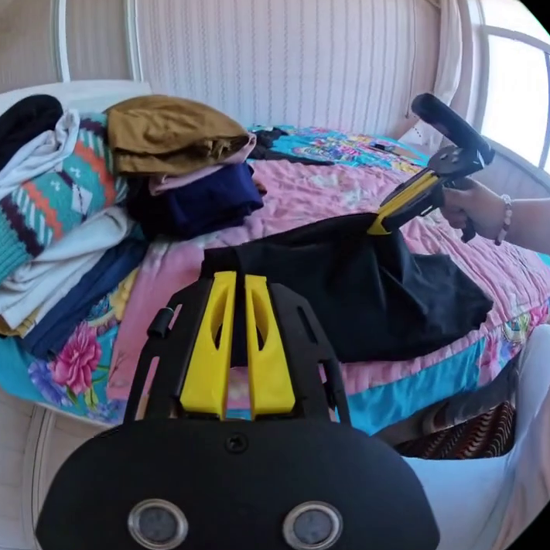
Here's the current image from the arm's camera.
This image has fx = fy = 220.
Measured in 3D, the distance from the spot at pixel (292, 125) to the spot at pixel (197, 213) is 220.0 cm.
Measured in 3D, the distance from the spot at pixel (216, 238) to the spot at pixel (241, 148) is 23.5 cm.
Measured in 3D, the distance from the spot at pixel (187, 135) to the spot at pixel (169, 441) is 45.4 cm.
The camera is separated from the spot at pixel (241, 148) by 47.7 cm.
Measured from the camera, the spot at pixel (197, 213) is 45.7 cm away.
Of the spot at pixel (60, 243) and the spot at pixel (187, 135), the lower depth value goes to the spot at pixel (60, 243).
